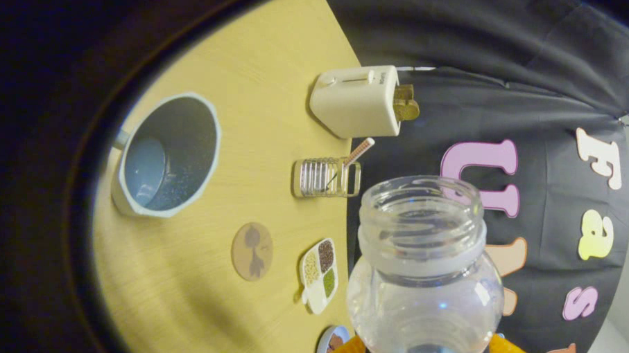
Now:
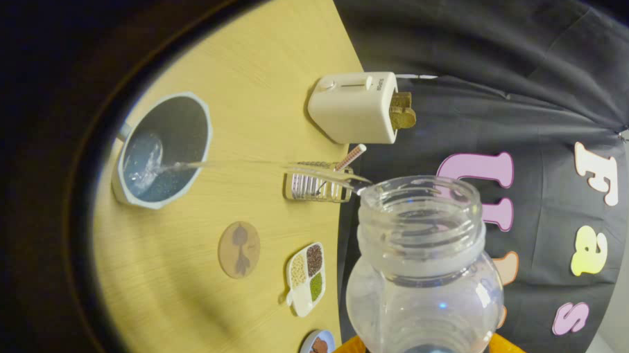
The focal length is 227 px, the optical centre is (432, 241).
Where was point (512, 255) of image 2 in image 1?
[520, 240]
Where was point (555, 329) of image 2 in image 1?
[565, 314]
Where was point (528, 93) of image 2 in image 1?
[527, 80]
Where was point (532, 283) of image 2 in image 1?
[541, 268]
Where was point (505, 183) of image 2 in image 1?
[510, 169]
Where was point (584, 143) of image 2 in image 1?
[585, 129]
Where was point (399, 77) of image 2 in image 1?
[399, 70]
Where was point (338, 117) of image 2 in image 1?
[341, 112]
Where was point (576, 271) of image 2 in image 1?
[584, 255]
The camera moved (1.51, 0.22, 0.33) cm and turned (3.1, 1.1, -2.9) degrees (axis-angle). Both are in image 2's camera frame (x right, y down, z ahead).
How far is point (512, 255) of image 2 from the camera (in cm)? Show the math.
Match in image 1: (520, 240)
Lens distortion: small
Corrected for the turn = (520, 240) rotated by (-3.1, -1.1, 2.9) degrees = (515, 257)
Parallax in x = 515 - 512 = 3 px, too small to triangulate
Depth ≈ 80.6 cm
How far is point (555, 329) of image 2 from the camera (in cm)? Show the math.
Match in image 1: (565, 314)
Lens distortion: too large to triangulate
Depth ≈ 86.2 cm
